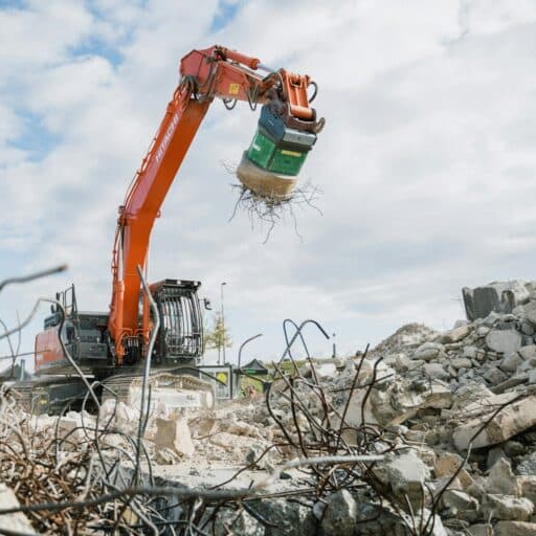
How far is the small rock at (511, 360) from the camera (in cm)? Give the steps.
Edges: (518, 352), (502, 370)
True span ≈ 33.7 cm
Apparent span = √((518 − 502)² + (370 − 352)²) = 24 px
Focal length ≈ 670 px
Distance = focal length × true span ÷ apparent span = 670 × 33.7 ÷ 24 = 940.8 cm
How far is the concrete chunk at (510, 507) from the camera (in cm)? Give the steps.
Edges: (481, 505), (533, 508)
True span ≈ 25.8 cm
Apparent span = √((533 − 481)² + (508 − 505)²) = 52 px
Distance = focal length × true span ÷ apparent span = 670 × 25.8 ÷ 52 = 332.4 cm
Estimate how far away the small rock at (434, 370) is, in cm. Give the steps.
Edges: (422, 369), (449, 373)
True span ≈ 37.5 cm
Apparent span = √((449 − 422)² + (373 − 369)²) = 27 px
Distance = focal length × true span ÷ apparent span = 670 × 37.5 ÷ 27 = 930.6 cm
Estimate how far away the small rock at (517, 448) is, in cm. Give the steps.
Edges: (503, 448), (528, 448)
True span ≈ 23.1 cm
Apparent span = 528 − 503 = 25 px
Distance = focal length × true span ÷ apparent span = 670 × 23.1 ÷ 25 = 619.1 cm
